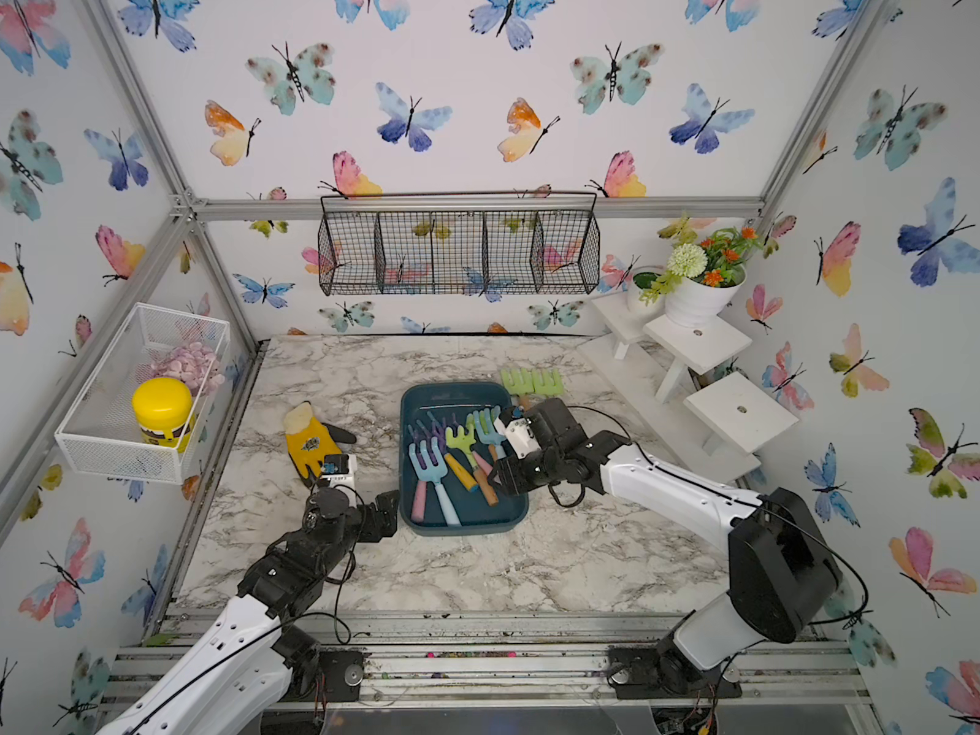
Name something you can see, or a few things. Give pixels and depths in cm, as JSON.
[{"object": "small white pot", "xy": [651, 308], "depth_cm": 102.4}, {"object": "white flower pot", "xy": [695, 303], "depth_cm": 89.4}, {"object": "white stepped wooden shelf", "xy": [714, 424], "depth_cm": 88.2}, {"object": "pink items bag", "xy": [196, 365], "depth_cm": 70.5}, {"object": "yellow lidded jar", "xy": [162, 404], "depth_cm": 64.5}, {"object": "artificial flowers", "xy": [719, 260], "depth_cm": 84.3}]
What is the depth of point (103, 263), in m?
0.78
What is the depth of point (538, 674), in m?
0.77
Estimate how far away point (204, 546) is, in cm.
89.4
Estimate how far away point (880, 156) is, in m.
0.71
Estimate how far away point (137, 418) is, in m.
0.65
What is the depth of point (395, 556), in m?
0.88
